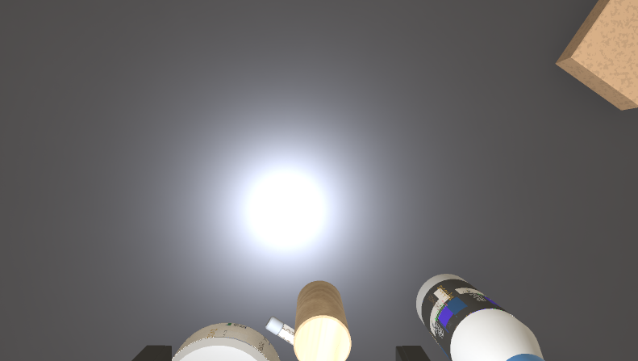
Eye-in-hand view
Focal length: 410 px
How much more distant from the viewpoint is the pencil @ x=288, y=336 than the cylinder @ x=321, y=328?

about 6.6 cm

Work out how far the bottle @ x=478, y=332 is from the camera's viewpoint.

about 22.5 cm

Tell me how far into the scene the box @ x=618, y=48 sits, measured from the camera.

about 29.6 cm

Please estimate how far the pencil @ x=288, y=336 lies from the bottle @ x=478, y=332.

about 14.3 cm

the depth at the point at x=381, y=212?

about 31.7 cm

